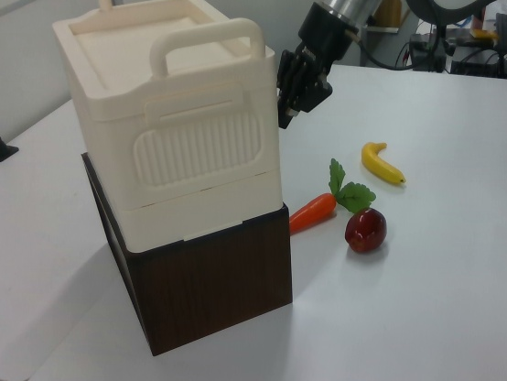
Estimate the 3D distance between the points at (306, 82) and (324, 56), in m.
0.05
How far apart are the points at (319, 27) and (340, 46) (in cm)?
4.0
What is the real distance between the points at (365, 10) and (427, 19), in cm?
9.8
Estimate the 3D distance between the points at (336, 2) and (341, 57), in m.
0.08
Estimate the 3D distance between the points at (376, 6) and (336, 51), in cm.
7.9
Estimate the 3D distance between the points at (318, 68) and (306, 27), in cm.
5.7
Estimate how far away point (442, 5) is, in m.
0.66
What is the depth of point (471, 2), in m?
0.66
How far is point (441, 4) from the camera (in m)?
0.66
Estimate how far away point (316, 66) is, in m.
0.78
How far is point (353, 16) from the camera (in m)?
0.74
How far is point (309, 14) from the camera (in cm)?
77.7
